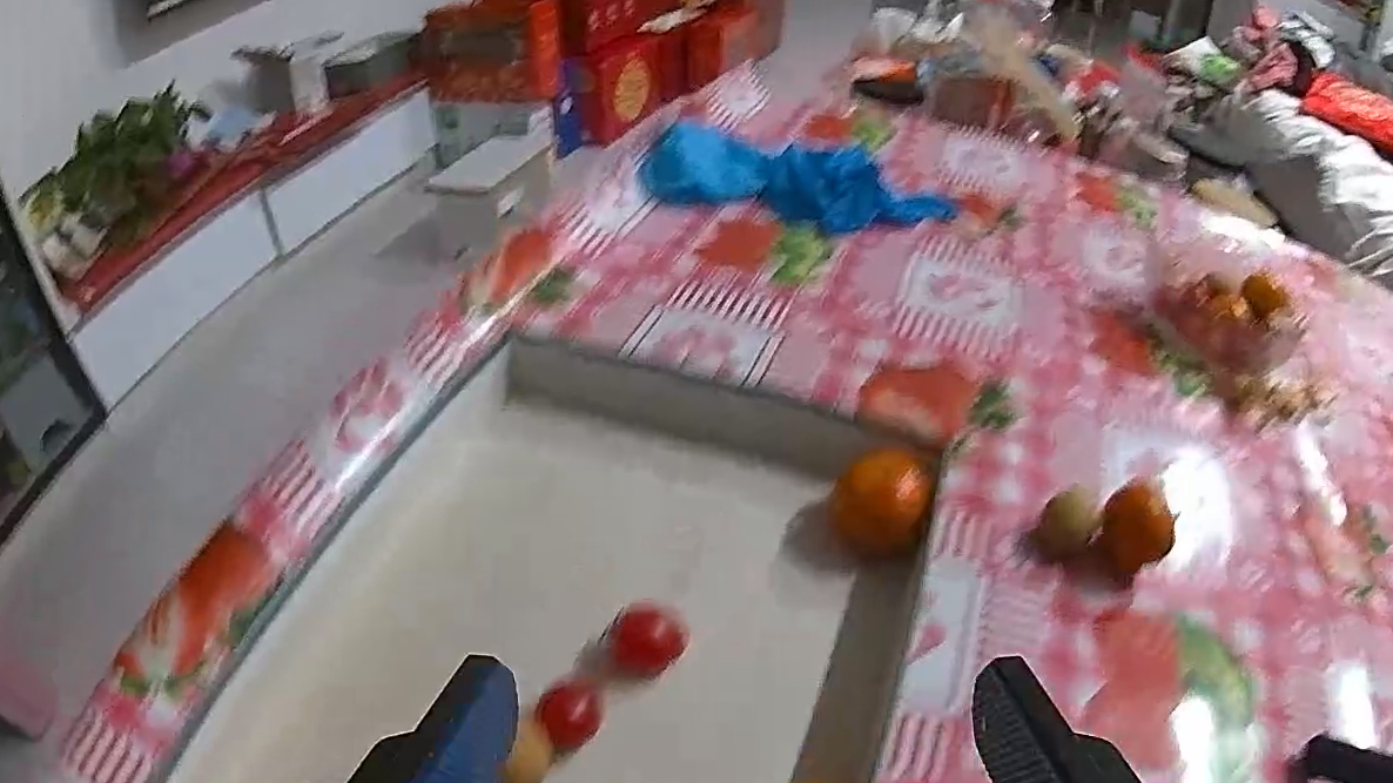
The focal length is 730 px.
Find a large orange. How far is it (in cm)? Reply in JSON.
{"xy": [885, 501], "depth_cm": 26.8}
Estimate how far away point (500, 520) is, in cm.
29.0
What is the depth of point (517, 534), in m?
0.28
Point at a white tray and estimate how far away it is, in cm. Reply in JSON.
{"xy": [385, 611], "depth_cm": 25.5}
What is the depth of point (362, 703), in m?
0.23
